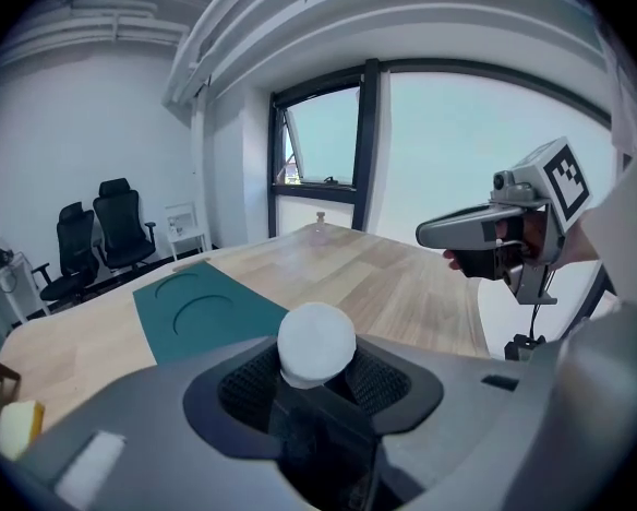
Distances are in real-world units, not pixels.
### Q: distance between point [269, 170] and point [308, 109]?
656mm

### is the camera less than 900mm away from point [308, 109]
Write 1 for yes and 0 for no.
0

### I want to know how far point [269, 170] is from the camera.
1425mm

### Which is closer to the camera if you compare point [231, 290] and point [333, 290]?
Point [231, 290]

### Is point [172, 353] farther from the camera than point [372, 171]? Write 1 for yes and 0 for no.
0

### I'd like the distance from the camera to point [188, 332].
148mm

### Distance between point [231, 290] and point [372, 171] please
1035mm

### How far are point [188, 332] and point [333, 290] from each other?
280mm

